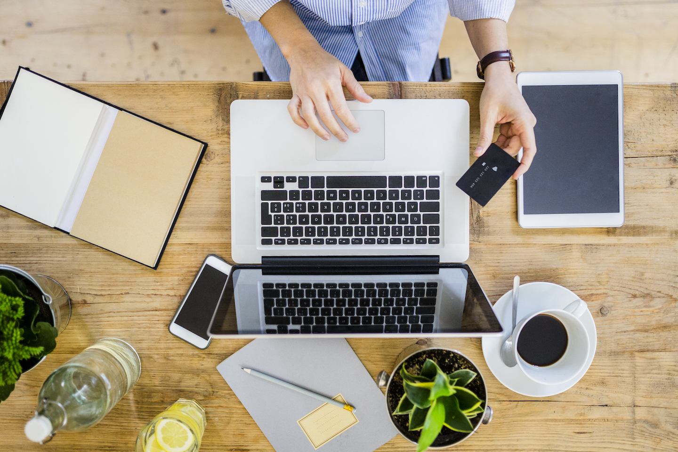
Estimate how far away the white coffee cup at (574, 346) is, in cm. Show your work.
Edges: (512, 346), (589, 346)
Physical size parallel to the image plane ≈ 14.2 cm
Apparent size = 589 - 512 = 77 px
Focal length ≈ 370 px
Depth = focal length * physical size / apparent size = 370 * 14.2 / 77 = 68.2 cm
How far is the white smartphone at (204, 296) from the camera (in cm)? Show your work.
Edges: (227, 262), (186, 340)
Physical size parallel to the image plane ≈ 18.1 cm
Apparent size = sqrt((227 - 186)^2 + (340 - 262)^2) = 88 px
Depth = focal length * physical size / apparent size = 370 * 18.1 / 88 = 76.1 cm
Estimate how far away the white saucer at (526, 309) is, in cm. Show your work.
Edges: (481, 339), (596, 339)
Physical size parallel to the image plane ≈ 23.0 cm
Apparent size = 596 - 481 = 115 px
Depth = focal length * physical size / apparent size = 370 * 23.0 / 115 = 74.0 cm
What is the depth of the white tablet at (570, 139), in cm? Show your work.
Edges: (570, 71), (570, 226)
Physical size parallel to the image plane ≈ 30.7 cm
Apparent size = 226 - 71 = 155 px
Depth = focal length * physical size / apparent size = 370 * 30.7 / 155 = 73.3 cm
